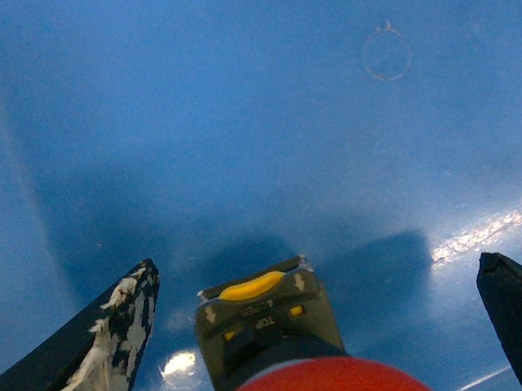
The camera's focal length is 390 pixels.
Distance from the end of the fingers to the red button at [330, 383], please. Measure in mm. Around 43 mm.
